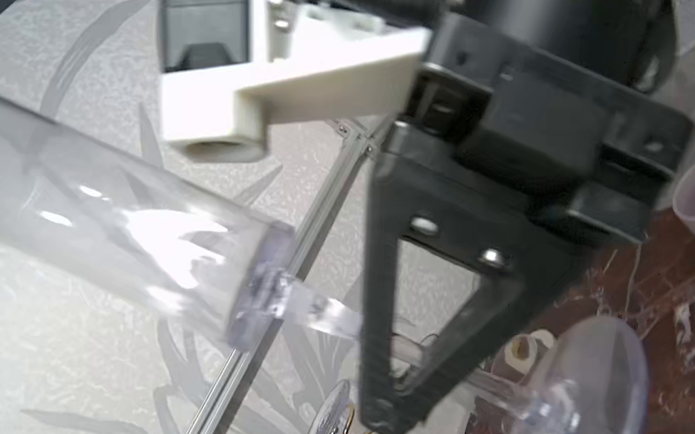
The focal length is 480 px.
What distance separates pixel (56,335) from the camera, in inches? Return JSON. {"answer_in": 23.9}
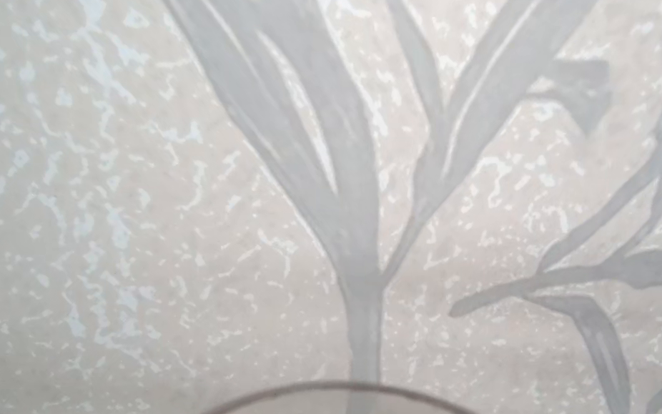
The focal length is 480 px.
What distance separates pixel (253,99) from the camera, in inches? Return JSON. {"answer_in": 11.5}
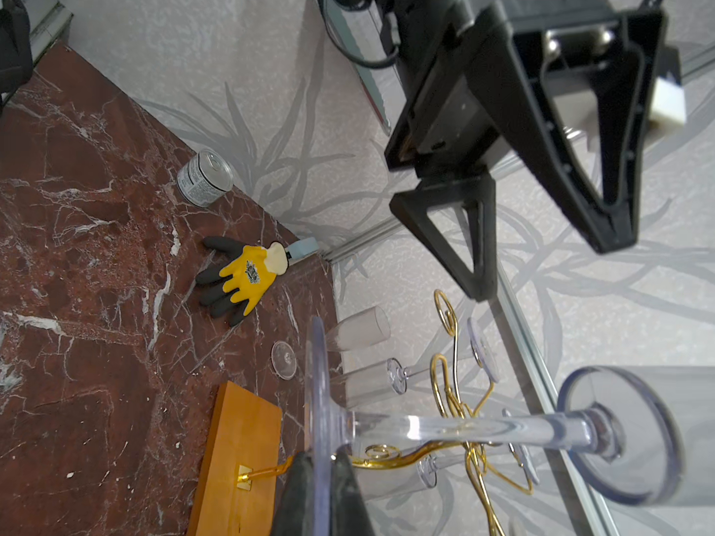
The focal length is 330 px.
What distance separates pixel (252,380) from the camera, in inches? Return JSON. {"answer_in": 20.7}
